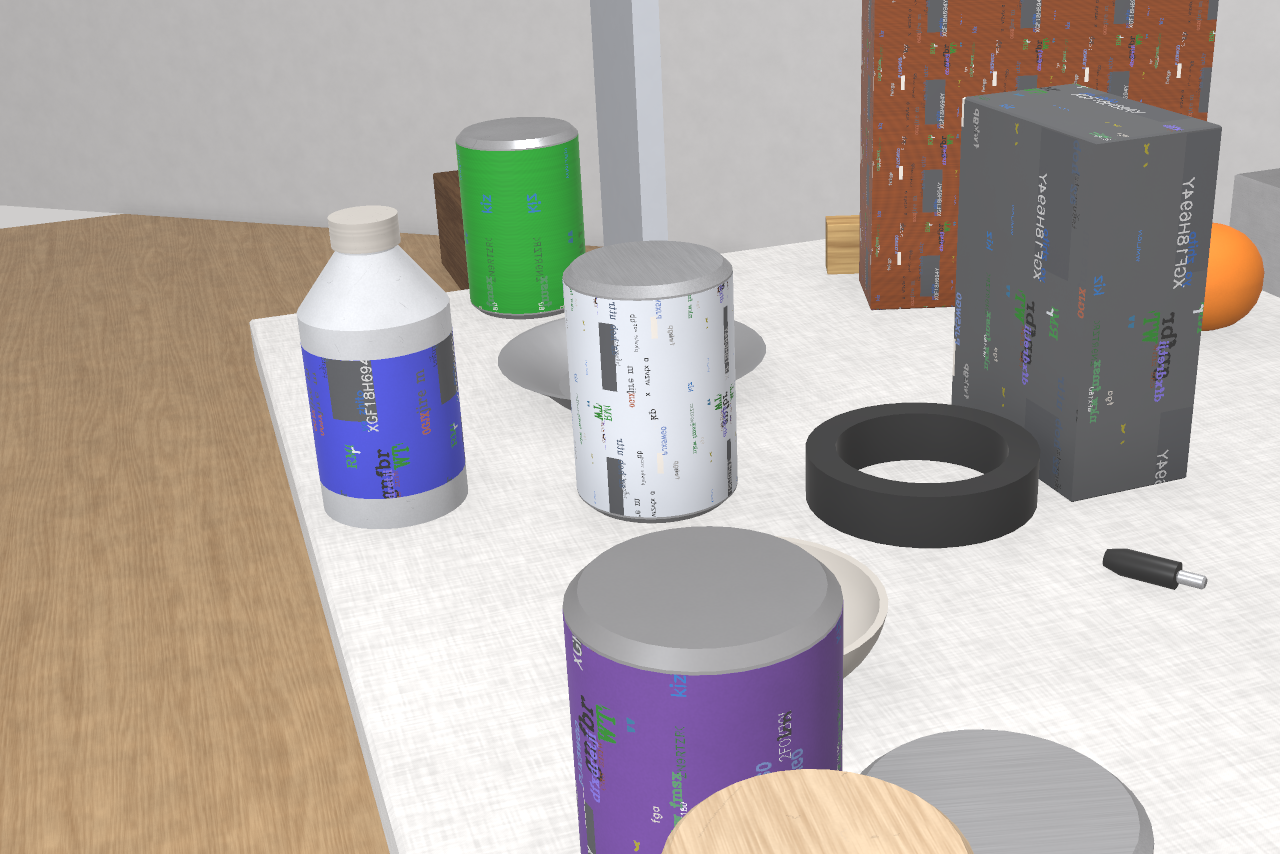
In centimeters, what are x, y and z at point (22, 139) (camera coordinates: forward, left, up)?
(494.5, 197.0, 91.7)

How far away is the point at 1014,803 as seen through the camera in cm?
43.7

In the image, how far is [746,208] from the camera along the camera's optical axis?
413.3 centimetres

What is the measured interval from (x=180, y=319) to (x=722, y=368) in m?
3.467

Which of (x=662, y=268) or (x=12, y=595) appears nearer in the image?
(x=662, y=268)

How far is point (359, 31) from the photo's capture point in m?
4.353

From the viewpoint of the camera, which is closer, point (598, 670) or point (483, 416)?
point (598, 670)

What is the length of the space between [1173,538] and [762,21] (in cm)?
344.4

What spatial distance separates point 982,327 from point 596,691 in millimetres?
397

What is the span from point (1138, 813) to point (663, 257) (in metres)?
0.332

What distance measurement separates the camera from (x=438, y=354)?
678 mm

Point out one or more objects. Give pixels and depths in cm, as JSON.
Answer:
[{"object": "plug", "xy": [1151, 569], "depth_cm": 61.0}, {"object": "can", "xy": [652, 379], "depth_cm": 65.4}]

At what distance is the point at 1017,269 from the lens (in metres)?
0.694

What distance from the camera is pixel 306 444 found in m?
0.785

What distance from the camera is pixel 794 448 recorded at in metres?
0.753

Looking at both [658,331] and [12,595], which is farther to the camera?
[12,595]

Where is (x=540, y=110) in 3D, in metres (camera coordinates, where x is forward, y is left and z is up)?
(4.243, 0.272, 0.866)

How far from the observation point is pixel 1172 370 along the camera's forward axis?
0.677m
